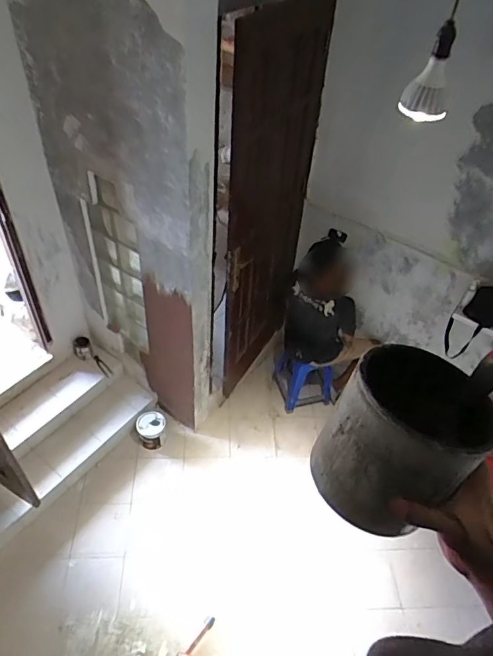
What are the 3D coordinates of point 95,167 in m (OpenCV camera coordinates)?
(-0.701, -0.744, 2.198)

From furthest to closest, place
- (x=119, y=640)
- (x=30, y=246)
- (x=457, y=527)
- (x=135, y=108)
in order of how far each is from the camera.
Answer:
(x=30, y=246), (x=119, y=640), (x=135, y=108), (x=457, y=527)

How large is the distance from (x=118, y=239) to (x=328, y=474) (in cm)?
224.8

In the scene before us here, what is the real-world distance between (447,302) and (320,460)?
238.0cm

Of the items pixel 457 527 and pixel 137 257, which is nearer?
pixel 457 527

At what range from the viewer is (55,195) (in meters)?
2.513

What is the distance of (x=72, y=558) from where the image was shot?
2540 mm

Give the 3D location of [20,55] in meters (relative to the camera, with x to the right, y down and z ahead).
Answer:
(-0.951, -1.146, 1.990)

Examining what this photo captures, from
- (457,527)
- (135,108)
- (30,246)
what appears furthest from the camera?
(30,246)

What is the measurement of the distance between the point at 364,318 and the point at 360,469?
98.79 inches

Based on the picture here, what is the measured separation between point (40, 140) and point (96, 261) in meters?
0.701

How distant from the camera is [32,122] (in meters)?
2.229

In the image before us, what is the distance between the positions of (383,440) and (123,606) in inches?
104.16

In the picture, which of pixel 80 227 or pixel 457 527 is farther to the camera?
pixel 80 227

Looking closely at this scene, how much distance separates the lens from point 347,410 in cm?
41.6

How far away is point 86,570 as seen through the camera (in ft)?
8.285

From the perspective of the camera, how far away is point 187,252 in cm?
215.9

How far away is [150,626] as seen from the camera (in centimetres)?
245.2

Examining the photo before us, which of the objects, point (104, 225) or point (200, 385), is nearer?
point (104, 225)

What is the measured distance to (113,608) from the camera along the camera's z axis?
248.9 centimetres

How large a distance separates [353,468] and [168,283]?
2083 millimetres

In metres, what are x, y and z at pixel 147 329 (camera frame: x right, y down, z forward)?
(-0.597, 0.010, 2.859)

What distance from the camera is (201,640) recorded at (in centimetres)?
241.5
